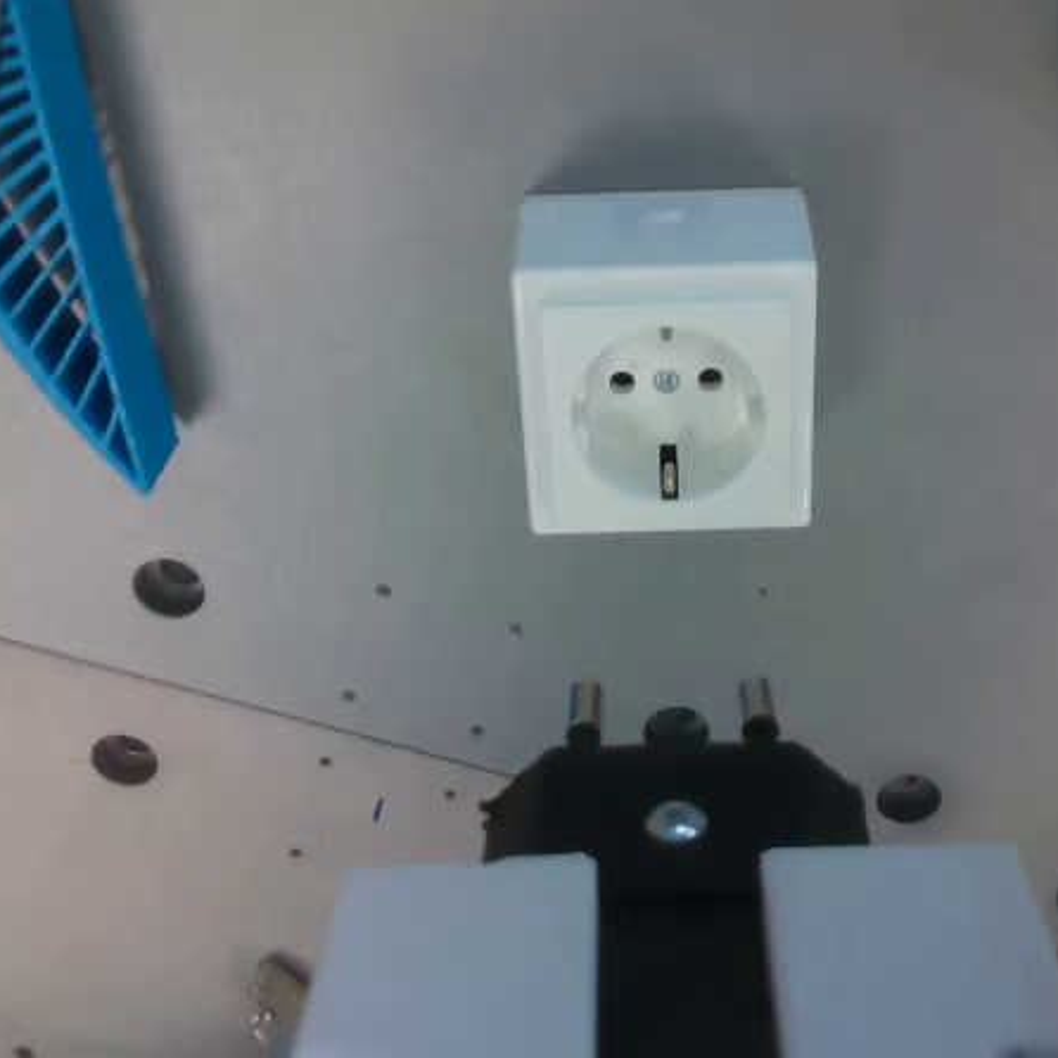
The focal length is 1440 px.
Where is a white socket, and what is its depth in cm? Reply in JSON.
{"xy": [667, 304], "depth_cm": 28.5}
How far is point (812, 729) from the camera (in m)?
0.40
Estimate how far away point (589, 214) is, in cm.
31.1
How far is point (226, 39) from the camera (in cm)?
30.8
